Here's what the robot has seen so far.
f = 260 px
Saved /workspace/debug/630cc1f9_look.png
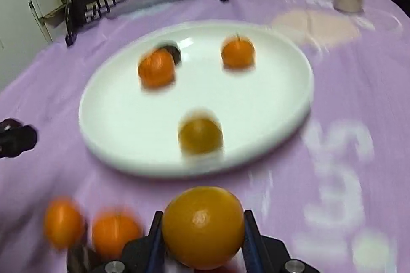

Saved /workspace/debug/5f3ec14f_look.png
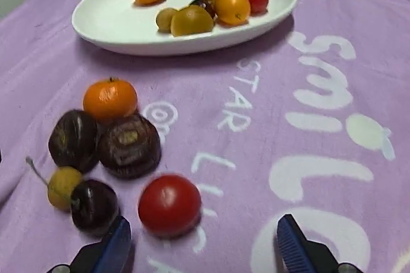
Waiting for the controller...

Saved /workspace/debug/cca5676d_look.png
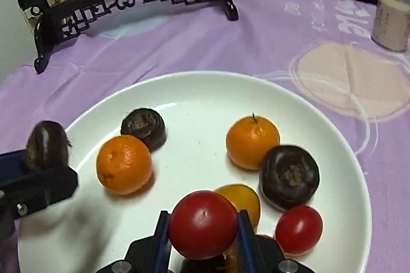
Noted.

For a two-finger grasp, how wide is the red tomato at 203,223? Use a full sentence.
The true width of the red tomato at 203,223 is 31 mm.
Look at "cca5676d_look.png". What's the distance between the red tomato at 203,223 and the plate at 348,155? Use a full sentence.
The real-world distance between the red tomato at 203,223 and the plate at 348,155 is approximately 121 mm.
